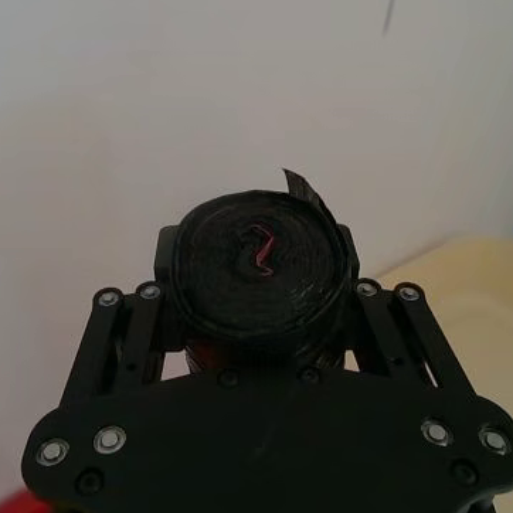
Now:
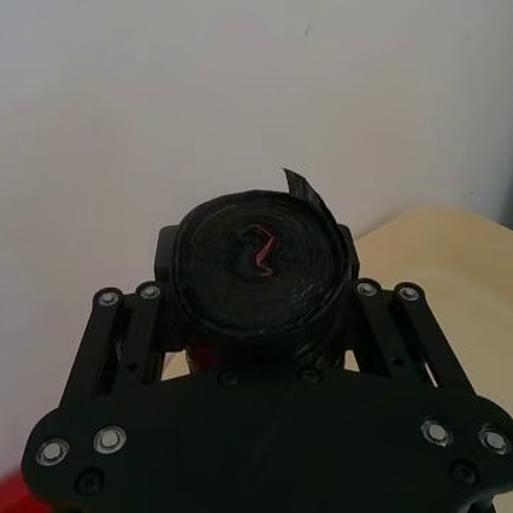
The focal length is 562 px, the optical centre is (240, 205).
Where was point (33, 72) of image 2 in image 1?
[144, 91]
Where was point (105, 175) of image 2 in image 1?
[192, 184]
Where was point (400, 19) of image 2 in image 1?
[454, 59]
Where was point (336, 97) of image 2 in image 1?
[393, 127]
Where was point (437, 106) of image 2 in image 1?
[484, 142]
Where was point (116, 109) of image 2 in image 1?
[207, 127]
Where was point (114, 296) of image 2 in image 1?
on the gripper
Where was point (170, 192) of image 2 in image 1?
hidden
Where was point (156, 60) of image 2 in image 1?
[243, 85]
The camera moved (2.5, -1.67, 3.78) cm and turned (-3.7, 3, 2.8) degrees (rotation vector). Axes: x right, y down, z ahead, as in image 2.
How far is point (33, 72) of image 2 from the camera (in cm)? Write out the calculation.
Same point in image 1: (144, 91)
Lens distortion: small
Corrected for the turn = (144, 91) rotated by (3.7, -3, -2.8) degrees = (105, 57)
Disparity in x = 105 - 33 = 72 px
Pixels from centre = 105 - 240 = -135 px
Depth = (focal length * move right - pixels from centre * move ahead) / disparity = (562 * 2.5 - (-135) * 3.78) / 72 = (1405 - (-510.3)) / 72 = 1915.3 / 72 = 26.6 cm
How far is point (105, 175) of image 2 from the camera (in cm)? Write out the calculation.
Same point in image 1: (192, 184)
Lens distortion: small
Corrected for the turn = (192, 184) rotated by (3.7, -3, -2.8) degrees = (160, 150)
Disparity in x = 160 - 105 = 55 px
Pixels from centre = 160 - 240 = -80 px
Depth = (focal length * move right - pixels from centre * move ahead) / disparity = (562 * 2.5 - (-80) * 3.78) / 55 = (1405 - (-302.4)) / 55 = 1707.4 / 55 = 31.0 cm
